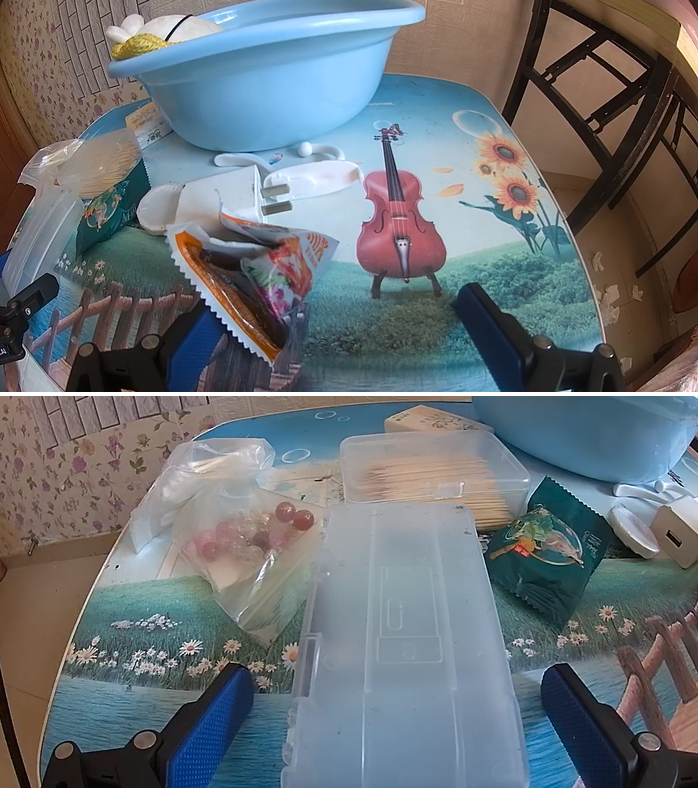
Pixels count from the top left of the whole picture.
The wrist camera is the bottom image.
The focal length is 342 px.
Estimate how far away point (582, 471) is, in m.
0.202
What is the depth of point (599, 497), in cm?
19.8
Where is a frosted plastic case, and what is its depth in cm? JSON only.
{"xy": [402, 670], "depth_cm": 8.6}
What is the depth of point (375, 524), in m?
0.125
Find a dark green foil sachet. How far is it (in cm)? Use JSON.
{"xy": [551, 554], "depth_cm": 14.3}
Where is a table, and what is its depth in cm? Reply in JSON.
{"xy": [671, 643], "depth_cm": 12.0}
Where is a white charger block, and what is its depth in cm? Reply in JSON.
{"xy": [685, 527], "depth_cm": 14.5}
